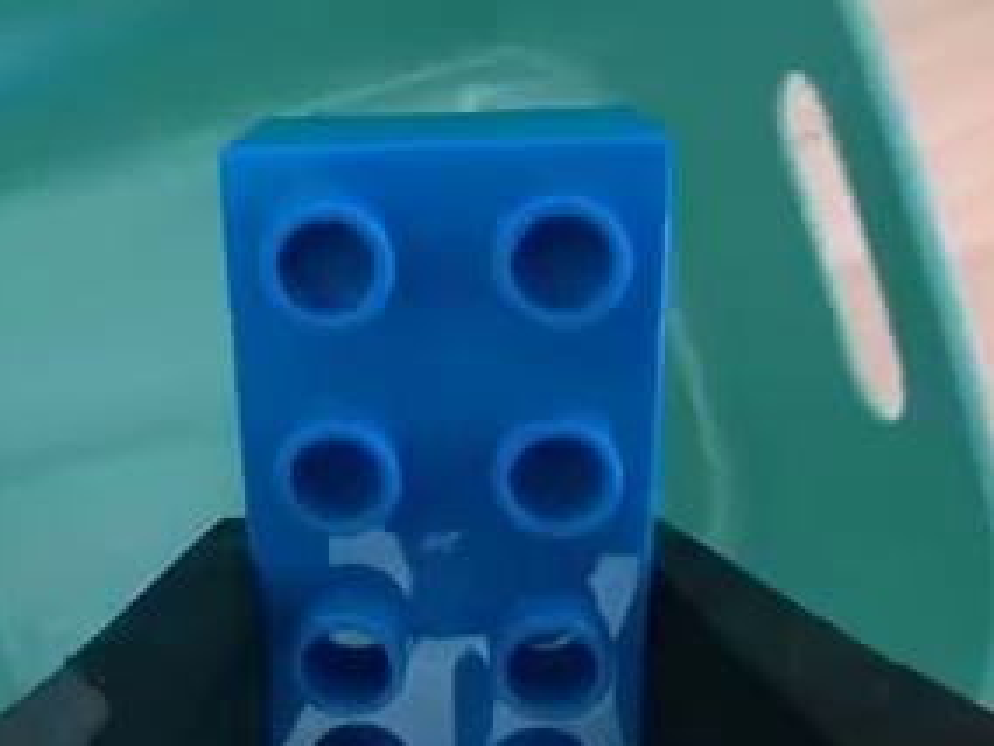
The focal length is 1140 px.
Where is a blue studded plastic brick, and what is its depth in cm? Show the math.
Pixel: (449, 239)
Opposite edges: (246, 495), (652, 495)
Size in pixels = 652 - 246 = 406 px
True size ≈ 3.0 cm
Depth = focal length · true size / size in pixels = 1140 · 3.0 / 406 = 8.4 cm
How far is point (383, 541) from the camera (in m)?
0.09
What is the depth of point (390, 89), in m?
0.22
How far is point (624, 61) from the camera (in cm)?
19.8
